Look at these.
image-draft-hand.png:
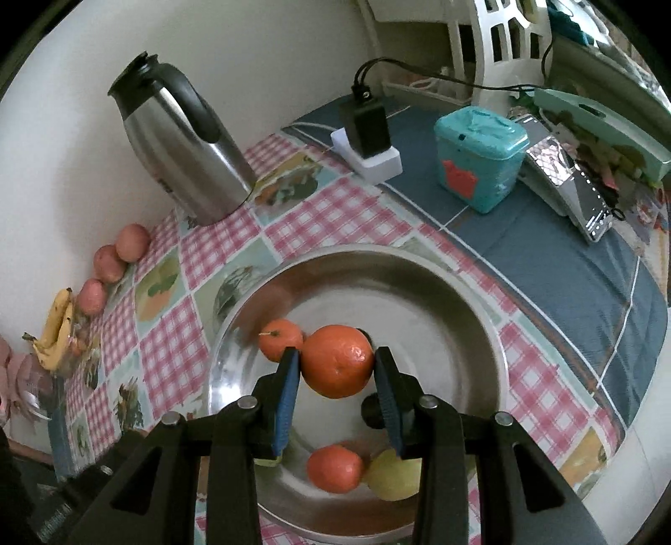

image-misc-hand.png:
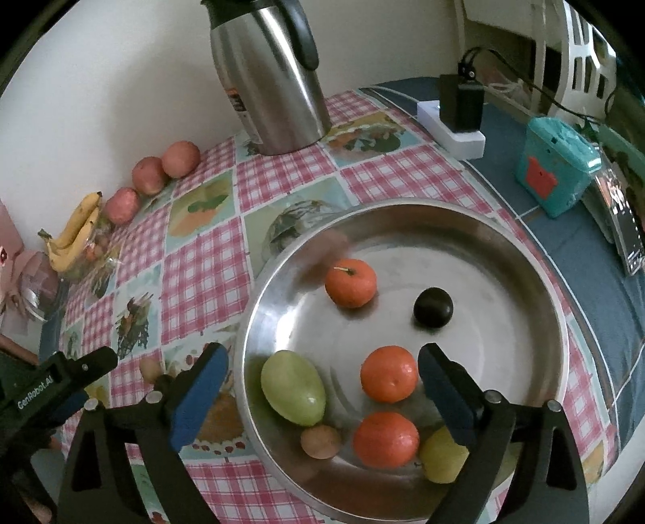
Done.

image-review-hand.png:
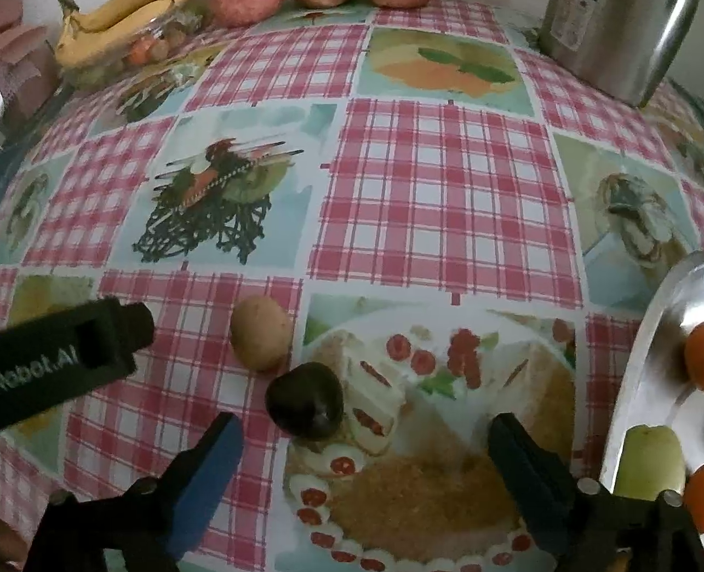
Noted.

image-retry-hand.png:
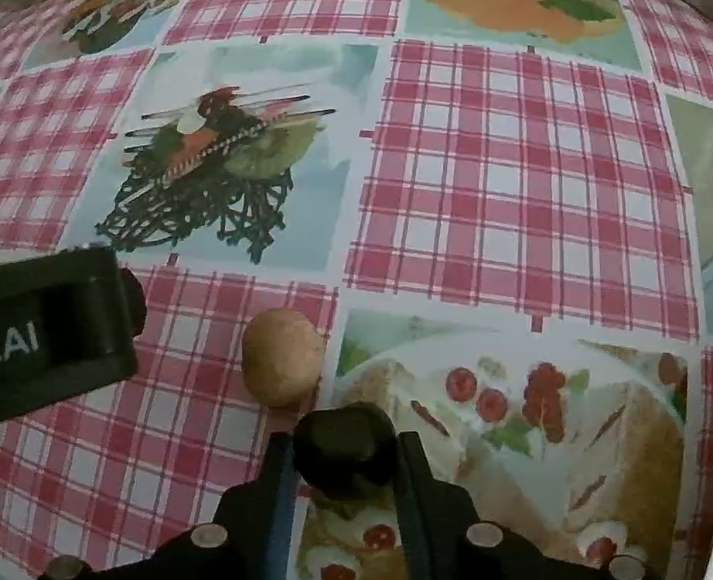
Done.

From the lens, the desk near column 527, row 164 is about 15.7 cm away.
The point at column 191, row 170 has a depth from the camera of 17.3 cm.
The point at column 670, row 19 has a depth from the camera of 19.1 cm.
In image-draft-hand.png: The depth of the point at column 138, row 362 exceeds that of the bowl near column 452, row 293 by 9.9 cm.
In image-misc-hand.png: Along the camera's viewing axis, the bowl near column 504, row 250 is 14.7 cm out.
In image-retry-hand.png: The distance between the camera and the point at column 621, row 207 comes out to 14.8 cm.
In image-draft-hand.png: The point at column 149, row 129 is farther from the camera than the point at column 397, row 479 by 7.9 cm.
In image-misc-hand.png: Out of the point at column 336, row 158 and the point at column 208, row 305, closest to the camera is the point at column 208, row 305.
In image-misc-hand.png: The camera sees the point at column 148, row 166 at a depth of 33.8 cm.
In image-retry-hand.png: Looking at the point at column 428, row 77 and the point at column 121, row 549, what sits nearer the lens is the point at column 121, row 549.
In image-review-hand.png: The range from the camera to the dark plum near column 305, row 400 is 10.1 cm.
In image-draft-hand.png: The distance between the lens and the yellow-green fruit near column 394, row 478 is 12.1 cm.
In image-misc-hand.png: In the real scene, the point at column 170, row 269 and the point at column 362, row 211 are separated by 23.5 cm, point to point.
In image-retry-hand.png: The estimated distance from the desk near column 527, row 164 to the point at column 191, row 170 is 12.5 cm.
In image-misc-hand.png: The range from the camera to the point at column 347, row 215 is 18.6 cm.
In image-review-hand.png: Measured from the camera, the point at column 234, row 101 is 19.4 cm away.
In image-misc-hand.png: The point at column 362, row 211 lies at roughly 18.5 cm from the camera.
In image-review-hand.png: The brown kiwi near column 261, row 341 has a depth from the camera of 10.9 cm.
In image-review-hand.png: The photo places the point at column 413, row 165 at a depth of 15.6 cm.
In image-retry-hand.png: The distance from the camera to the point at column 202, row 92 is 19.0 cm.
